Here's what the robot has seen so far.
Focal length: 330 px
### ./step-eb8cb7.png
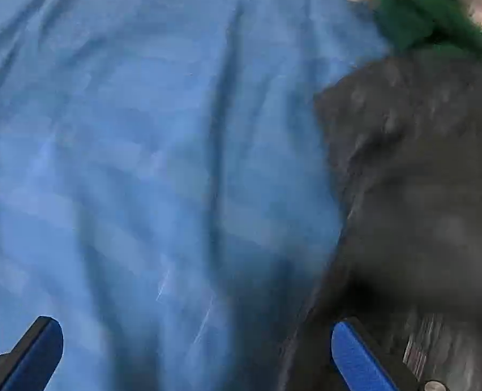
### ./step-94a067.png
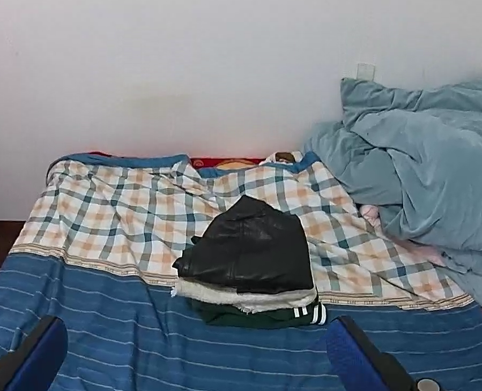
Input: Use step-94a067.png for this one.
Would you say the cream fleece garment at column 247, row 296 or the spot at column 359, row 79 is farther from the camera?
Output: The spot at column 359, row 79 is more distant.
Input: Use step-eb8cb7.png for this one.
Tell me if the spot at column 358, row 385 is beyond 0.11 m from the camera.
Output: No
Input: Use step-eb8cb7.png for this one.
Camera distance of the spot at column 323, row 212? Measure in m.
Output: Its depth is about 0.224 m.
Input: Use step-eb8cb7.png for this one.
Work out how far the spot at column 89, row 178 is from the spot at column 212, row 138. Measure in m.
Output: The distance is about 0.097 m.
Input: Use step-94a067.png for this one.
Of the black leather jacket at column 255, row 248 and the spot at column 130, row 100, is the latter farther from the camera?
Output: Yes
